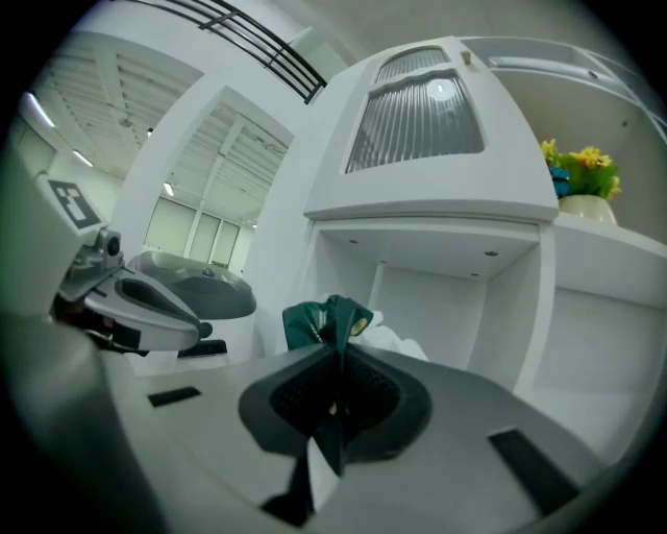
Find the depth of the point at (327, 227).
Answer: Approx. 22.3 cm
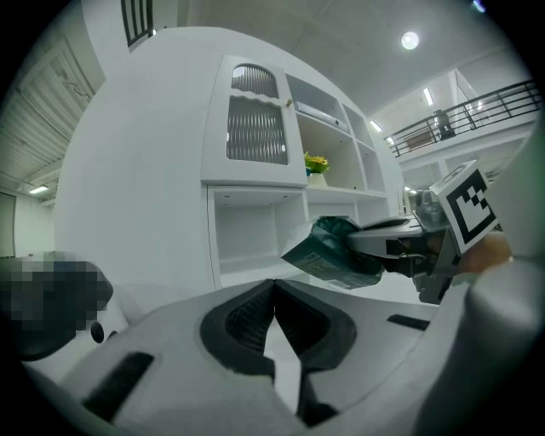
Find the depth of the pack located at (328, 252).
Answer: Approx. 16.7 cm
